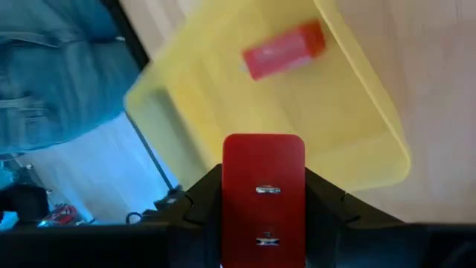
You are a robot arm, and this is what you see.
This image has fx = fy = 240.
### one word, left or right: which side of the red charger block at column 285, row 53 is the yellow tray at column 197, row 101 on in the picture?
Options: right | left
left

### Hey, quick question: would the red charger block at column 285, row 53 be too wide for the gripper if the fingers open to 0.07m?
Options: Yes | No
No

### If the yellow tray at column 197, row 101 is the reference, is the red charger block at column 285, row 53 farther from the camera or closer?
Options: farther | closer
closer

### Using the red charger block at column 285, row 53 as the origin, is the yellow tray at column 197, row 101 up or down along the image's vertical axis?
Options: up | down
down

